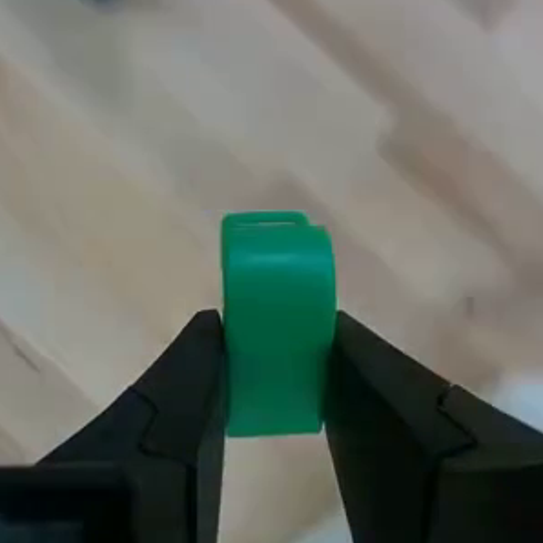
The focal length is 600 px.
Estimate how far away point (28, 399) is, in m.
0.28
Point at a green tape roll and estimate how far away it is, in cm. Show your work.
Position in the image: (276, 248)
Opposite edges: (225, 324), (334, 324)
Apparent size = 334 − 225 = 109 px
Real size ≈ 1.7 cm
Distance from the camera = focal length × real size / apparent size = 600 × 1.7 / 109 = 9.4 cm
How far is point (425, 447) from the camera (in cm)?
6.2
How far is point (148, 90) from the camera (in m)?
0.24
